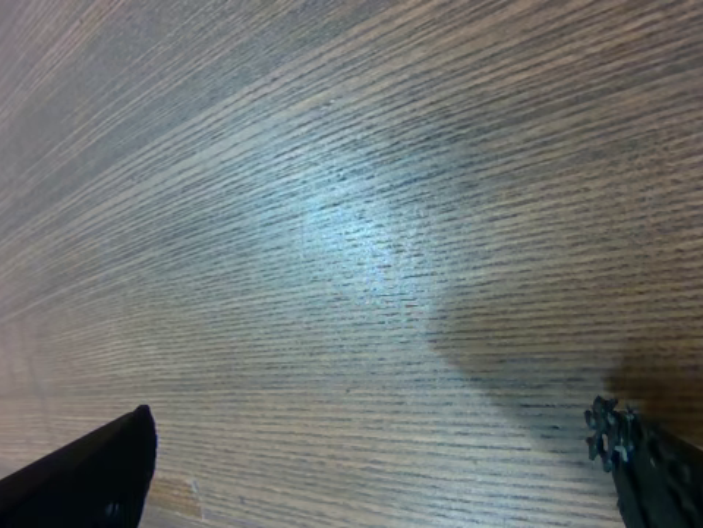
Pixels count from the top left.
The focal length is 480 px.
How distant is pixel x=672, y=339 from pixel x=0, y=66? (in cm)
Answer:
33.8 centimetres
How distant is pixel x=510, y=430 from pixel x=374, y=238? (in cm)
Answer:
6.3 centimetres
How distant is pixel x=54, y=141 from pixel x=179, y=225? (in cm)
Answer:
10.7 centimetres
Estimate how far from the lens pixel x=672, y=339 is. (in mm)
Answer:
94 millimetres
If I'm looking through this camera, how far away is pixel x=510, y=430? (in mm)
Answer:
119 millimetres
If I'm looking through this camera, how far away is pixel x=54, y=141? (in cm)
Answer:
24.6 centimetres
